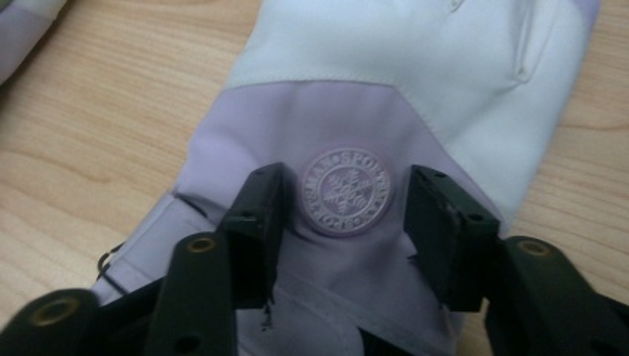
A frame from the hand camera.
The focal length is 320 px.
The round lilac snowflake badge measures 26 millimetres across.
